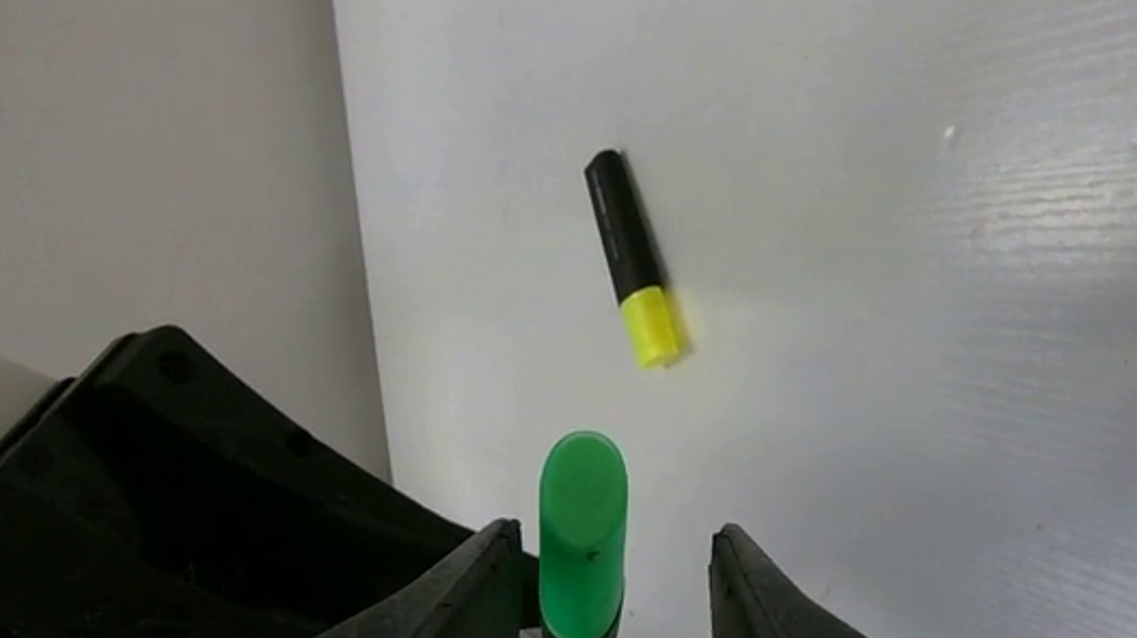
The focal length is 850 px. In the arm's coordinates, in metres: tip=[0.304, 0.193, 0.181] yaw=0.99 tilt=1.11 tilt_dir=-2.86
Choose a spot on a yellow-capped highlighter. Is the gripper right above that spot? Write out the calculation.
Yellow-capped highlighter: at (633, 259)
Spot straight below the gripper: (613, 542)
Error right in the picture ≈ -0.219 m, ignoring height (the point only appears right of the landing spot because of the viewpoint)
Error up in the picture ≈ 0.036 m
Picture right, in the arm's axes = (cos(yaw), sin(yaw)) = (cos(0.99), sin(0.99)) = (0.549, 0.836)
Picture up, in the arm's axes = (-sin(yaw), cos(yaw)) = (-0.836, 0.549)
Move = error right * picture right + error up * picture up = -0.219 * (0.549, 0.836) + 0.036 * (-0.836, 0.549) = (-0.150, -0.163) m
Goal = tip + move = (0.304, 0.193) + (-0.150, -0.163) = (0.154, 0.030) m
Length of the move = sqrt((-0.150)^2 + (-0.163)^2) = 0.222 m
Lined up (within 0.02 m)? 0.222 >= 0.02, so no
